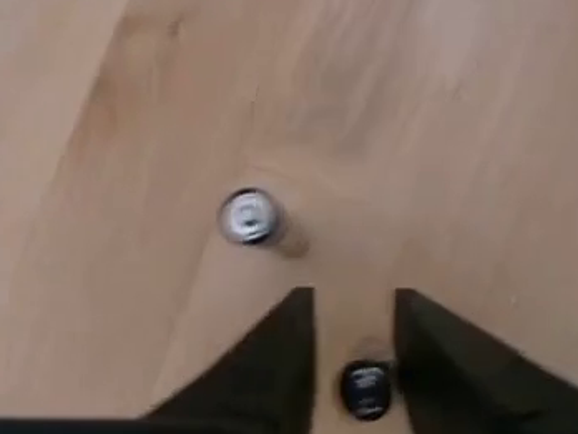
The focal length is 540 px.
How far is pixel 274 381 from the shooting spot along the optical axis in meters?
0.067

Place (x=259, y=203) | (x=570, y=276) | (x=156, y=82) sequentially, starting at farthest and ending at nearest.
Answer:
(x=156, y=82)
(x=570, y=276)
(x=259, y=203)

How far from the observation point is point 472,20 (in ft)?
0.442

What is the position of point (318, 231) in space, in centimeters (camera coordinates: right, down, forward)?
(0.7, 0.4, 13.4)

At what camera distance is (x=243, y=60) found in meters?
0.143

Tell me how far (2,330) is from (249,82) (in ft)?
0.301

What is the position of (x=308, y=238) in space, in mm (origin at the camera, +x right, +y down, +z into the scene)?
(5, 5, 134)

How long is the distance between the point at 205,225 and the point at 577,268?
91 millimetres

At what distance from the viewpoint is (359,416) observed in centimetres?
8.8

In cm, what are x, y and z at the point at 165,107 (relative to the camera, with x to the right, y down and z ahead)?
(-3.3, -2.9, 14.5)

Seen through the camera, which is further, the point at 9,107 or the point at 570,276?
the point at 9,107

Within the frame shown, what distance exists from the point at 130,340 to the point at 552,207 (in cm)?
10.9

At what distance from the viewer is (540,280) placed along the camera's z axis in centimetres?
12.4

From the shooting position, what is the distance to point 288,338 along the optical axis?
80mm

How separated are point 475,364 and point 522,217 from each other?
0.217ft

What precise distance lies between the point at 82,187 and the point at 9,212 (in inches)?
0.85

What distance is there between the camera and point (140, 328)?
0.451 ft

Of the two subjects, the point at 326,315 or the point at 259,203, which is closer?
the point at 259,203

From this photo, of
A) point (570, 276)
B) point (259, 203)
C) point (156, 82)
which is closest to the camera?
point (259, 203)

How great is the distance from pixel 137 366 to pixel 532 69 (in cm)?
12.3

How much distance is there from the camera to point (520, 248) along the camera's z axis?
12.6 cm

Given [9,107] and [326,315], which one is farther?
[9,107]

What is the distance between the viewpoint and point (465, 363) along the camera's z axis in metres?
0.072
